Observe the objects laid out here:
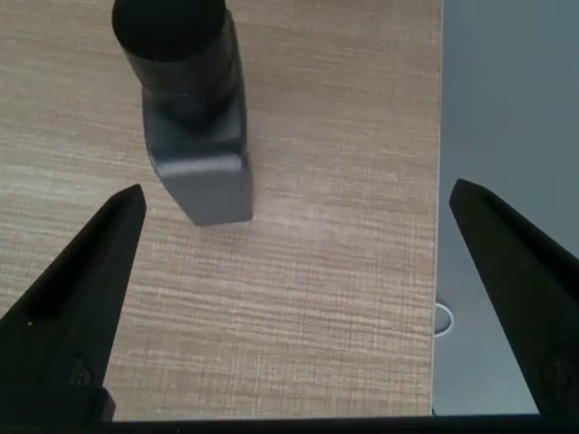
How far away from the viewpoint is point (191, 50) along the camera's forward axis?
0.105m

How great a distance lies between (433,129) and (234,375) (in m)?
0.199

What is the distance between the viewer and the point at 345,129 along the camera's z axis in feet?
0.854

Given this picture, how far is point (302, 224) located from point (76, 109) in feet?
0.561

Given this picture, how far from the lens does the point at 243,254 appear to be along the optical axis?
0.234 meters

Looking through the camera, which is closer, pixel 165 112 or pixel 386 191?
pixel 165 112

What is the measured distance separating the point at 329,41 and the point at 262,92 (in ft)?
0.204

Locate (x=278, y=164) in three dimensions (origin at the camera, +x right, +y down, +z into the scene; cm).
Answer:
(-0.7, -3.4, 25.0)

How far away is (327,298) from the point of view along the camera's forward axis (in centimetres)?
23.0

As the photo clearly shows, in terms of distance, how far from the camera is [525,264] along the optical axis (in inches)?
3.57

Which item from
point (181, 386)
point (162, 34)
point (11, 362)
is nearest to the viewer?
point (11, 362)

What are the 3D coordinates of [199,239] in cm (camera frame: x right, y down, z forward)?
(-5.4, 1.3, 23.4)

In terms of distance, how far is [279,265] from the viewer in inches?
9.20

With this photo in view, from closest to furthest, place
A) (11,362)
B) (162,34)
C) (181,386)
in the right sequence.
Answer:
(11,362) → (162,34) → (181,386)

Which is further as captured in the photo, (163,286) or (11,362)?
(163,286)

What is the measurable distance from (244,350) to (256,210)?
0.082 m

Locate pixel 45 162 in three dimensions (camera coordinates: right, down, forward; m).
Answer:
(-0.157, -0.035, 0.243)

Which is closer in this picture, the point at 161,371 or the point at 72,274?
the point at 72,274

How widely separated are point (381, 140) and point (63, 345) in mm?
230

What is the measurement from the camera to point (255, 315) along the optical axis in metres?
0.225

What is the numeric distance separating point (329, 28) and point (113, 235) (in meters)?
0.238

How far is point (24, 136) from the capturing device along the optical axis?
0.809ft

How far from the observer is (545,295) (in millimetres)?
84
